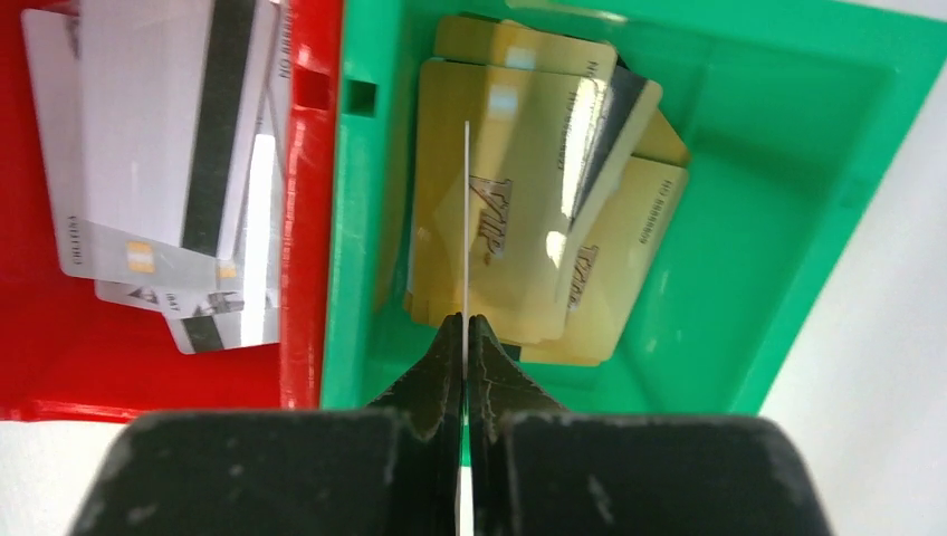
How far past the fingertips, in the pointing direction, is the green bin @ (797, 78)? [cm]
3.1 cm ahead.
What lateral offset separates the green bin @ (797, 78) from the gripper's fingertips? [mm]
From here, 83 mm to the right.
